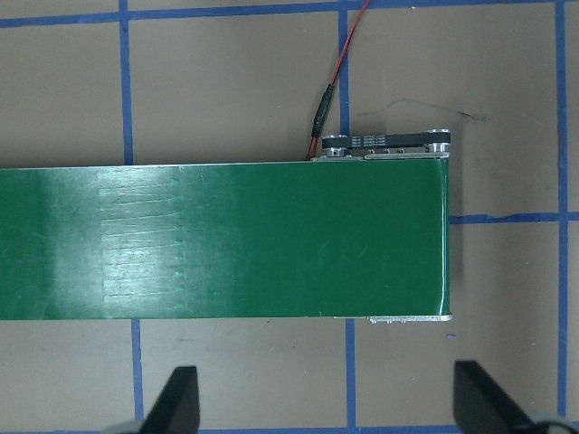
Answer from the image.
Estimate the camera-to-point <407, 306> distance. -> 0.401 metres
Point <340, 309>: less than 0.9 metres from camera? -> yes
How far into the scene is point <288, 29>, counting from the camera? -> 0.452 metres
